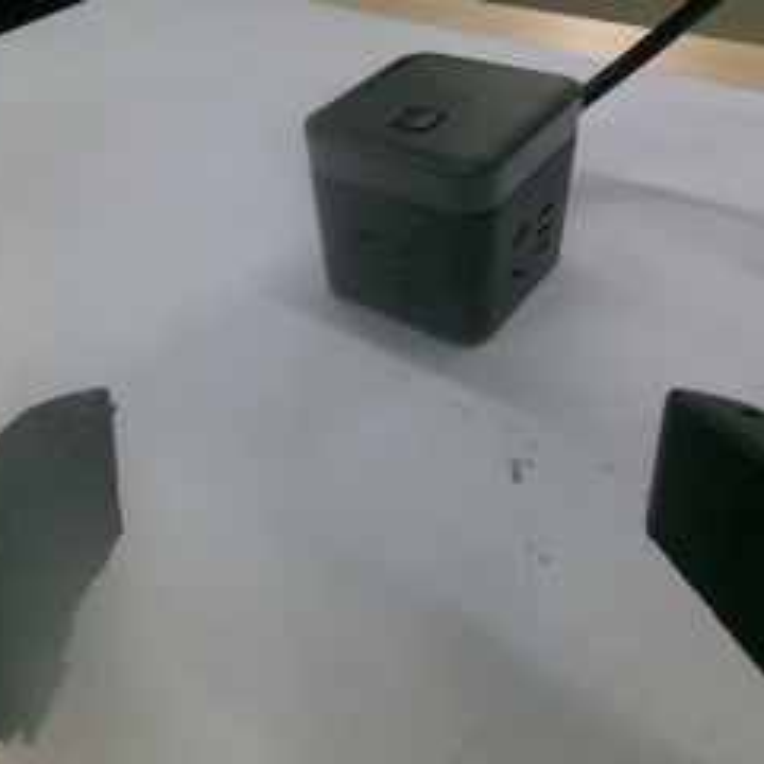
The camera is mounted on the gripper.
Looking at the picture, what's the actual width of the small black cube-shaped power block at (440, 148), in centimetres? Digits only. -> 7.4
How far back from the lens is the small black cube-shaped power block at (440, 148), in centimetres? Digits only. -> 16.8
